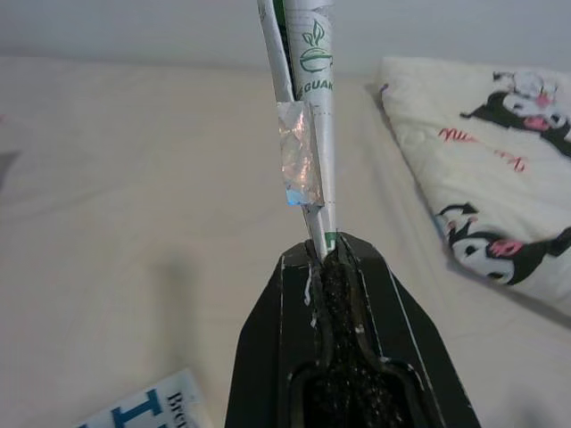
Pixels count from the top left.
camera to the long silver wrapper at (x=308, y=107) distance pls Roughly 10.4 cm.
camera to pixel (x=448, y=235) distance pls Roughly 48.1 cm.
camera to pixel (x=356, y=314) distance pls Roughly 6.8 cm.
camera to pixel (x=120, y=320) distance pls Roughly 36.8 cm.
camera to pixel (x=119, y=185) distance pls Roughly 48.6 cm.
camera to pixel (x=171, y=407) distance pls Roughly 31.7 cm.
